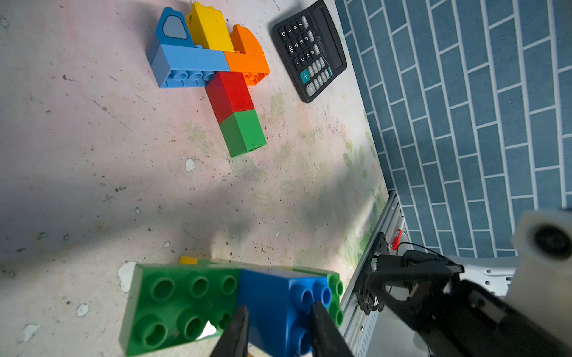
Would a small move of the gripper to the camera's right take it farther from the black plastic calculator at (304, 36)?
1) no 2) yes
1) no

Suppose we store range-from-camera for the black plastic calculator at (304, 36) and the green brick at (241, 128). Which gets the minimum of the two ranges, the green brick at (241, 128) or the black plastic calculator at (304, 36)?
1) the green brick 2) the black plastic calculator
1) the green brick

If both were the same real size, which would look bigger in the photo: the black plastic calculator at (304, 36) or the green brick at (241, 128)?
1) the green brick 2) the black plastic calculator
1) the green brick

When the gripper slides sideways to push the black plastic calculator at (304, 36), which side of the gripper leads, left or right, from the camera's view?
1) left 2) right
2) right

